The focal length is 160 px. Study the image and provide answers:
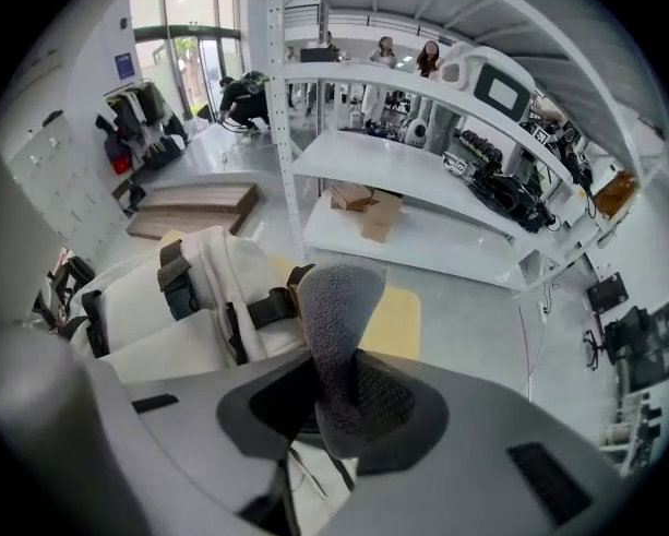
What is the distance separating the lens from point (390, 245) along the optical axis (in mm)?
1043

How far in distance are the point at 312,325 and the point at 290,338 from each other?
0.195 feet

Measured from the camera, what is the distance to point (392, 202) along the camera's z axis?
758 mm

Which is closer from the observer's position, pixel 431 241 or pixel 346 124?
pixel 431 241

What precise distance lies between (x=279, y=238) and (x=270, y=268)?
1.169 m

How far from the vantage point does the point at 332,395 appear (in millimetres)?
94

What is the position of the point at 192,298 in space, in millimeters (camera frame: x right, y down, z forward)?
(-134, 29, 127)

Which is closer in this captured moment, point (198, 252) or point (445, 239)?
point (198, 252)

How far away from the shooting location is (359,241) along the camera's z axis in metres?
1.044

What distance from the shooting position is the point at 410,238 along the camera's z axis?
3.549 ft

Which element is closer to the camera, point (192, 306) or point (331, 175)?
point (192, 306)

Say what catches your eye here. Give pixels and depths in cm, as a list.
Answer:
- cloth (335, 304): 9.9 cm

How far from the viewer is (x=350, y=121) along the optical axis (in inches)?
80.77

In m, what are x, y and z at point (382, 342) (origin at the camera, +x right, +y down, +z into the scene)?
(0.064, 0.099, 0.204)

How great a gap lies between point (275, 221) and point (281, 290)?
1.364 metres

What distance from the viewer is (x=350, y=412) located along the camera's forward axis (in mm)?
93

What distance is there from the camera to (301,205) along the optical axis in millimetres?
1441

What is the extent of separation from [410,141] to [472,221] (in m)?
1.515
